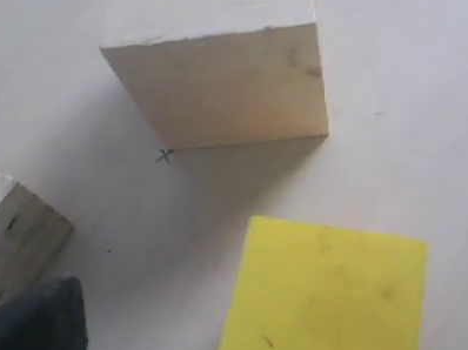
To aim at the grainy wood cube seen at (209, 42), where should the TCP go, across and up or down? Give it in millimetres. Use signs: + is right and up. (-36, 41)
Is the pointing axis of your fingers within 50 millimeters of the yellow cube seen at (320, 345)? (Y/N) Y
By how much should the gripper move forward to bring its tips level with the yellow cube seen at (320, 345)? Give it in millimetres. 38
